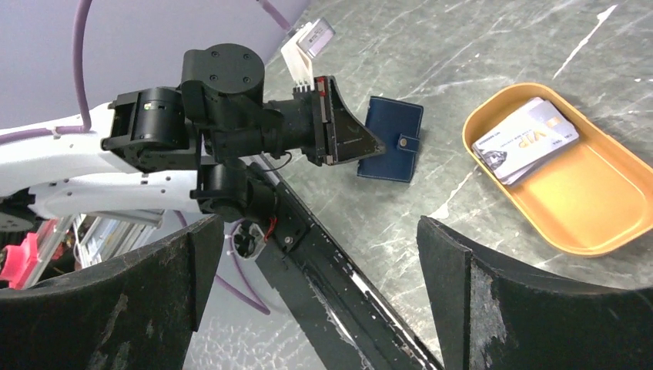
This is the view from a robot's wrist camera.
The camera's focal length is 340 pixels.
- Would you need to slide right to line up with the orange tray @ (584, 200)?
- Yes.
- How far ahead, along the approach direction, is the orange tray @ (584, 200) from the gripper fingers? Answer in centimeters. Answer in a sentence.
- The approach depth from the fingertips to the orange tray @ (584, 200) is about 12.1 centimeters.
